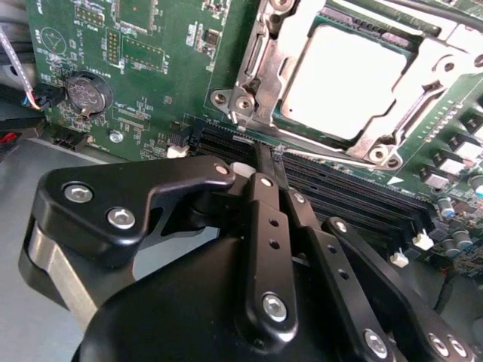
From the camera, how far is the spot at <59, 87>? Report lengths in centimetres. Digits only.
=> 16.0
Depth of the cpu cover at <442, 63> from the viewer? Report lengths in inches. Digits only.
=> 4.5
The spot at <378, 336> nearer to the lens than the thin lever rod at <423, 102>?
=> yep
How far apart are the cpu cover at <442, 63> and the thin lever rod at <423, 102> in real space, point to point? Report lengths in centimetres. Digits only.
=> 1.7
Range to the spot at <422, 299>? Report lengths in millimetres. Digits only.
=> 93
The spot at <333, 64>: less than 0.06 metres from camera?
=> nope
